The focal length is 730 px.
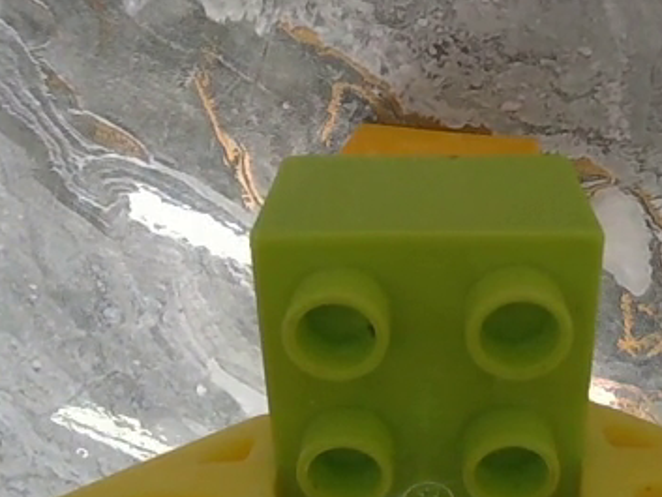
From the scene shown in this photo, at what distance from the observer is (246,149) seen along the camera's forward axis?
137mm

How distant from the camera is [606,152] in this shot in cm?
12.1

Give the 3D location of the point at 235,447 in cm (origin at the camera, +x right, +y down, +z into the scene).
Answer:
(-1.0, 2.2, 8.6)

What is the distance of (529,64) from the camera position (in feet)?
0.386

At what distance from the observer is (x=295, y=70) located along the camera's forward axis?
0.128 meters

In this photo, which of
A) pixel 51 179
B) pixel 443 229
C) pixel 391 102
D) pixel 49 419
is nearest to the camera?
pixel 443 229

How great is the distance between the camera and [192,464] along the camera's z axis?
8.2 cm

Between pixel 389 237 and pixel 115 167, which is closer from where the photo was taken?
pixel 389 237

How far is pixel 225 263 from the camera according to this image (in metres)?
0.149

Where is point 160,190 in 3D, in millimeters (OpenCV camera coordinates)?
(-32, -11, 145)

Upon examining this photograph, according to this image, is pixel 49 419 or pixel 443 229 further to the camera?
pixel 49 419

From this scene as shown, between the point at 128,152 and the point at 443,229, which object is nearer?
the point at 443,229

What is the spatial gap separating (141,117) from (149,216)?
2.0cm

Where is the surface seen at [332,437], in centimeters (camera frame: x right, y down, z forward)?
(0.0, 1.8, 7.3)

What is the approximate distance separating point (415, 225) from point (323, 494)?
0.029 m

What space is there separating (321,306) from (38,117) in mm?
97

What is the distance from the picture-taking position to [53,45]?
13.7 cm

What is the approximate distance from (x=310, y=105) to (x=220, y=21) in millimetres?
21

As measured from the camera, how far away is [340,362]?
0.071m

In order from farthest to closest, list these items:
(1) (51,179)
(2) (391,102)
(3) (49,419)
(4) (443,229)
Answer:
(3) (49,419)
(1) (51,179)
(2) (391,102)
(4) (443,229)

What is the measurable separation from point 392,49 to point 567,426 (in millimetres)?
72

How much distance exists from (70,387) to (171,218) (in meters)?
0.051

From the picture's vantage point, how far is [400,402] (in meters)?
0.075
